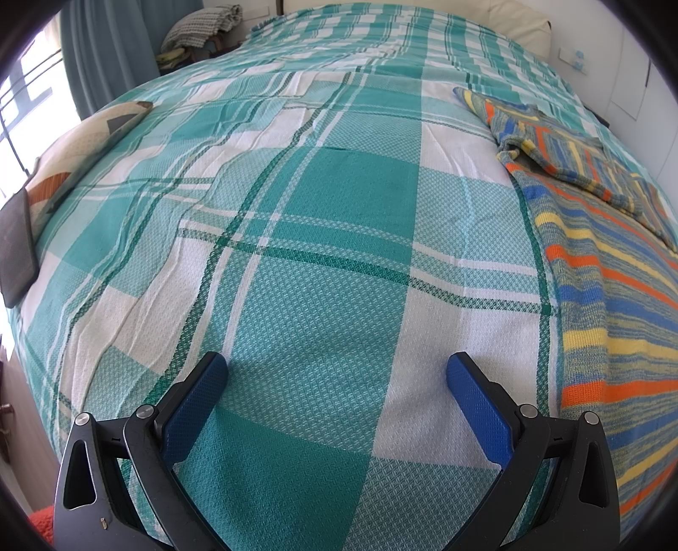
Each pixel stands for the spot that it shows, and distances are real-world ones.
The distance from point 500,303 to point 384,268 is 6 centimetres.
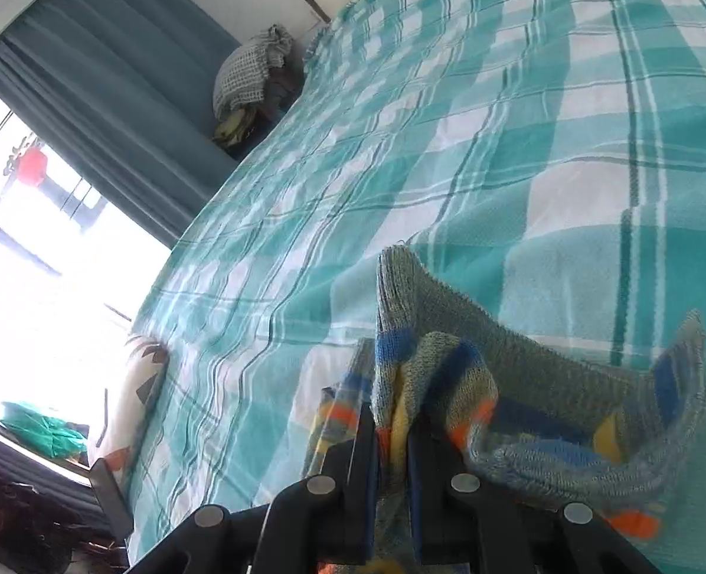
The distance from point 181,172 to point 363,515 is 204 centimetres.
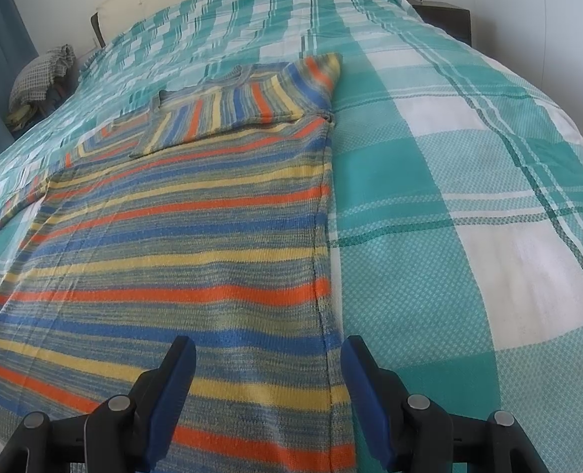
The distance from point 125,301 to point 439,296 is 18 centimetres.
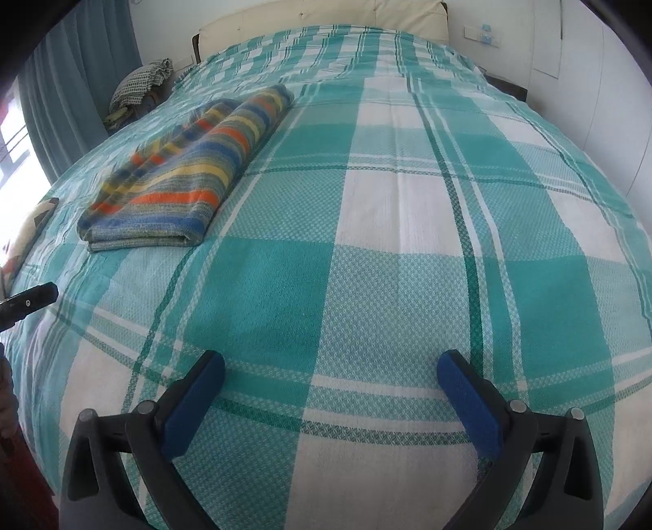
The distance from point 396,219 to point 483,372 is 10 centimetres.
